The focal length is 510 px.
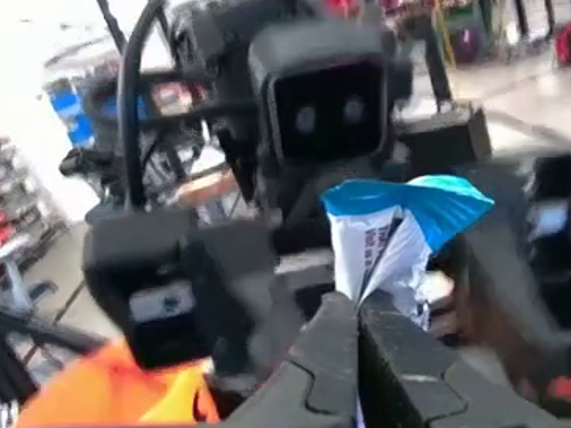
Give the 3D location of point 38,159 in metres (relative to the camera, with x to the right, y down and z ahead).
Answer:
(-2.286, -0.499, 4.835)

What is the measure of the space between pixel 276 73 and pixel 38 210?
207.27 inches

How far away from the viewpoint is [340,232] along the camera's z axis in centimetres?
10.0

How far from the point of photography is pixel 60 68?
449.6cm

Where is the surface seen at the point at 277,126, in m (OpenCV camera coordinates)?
(-0.003, -0.032, 0.193)

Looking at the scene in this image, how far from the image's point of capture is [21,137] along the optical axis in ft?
15.44

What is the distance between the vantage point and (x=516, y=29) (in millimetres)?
5212

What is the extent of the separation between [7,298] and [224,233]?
46.2 centimetres

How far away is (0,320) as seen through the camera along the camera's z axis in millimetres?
530

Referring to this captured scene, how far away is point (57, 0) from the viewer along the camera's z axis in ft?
13.92

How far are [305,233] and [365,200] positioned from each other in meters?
0.10

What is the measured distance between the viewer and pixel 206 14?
23.9 cm

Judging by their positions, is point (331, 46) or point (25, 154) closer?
point (331, 46)

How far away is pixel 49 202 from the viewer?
16.238 ft

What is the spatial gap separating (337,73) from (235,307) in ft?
0.30

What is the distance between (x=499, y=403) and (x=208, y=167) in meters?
2.07

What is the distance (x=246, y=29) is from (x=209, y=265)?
0.388ft

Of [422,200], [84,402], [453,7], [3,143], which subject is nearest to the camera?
[422,200]

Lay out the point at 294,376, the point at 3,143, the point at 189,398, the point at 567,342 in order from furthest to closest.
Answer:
1. the point at 3,143
2. the point at 189,398
3. the point at 567,342
4. the point at 294,376

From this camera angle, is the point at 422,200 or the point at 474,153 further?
the point at 474,153

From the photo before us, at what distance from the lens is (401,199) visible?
0.323 ft

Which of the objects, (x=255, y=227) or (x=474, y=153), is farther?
(x=474, y=153)

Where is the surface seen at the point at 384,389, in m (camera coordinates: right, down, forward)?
(0.015, 0.027, 0.077)
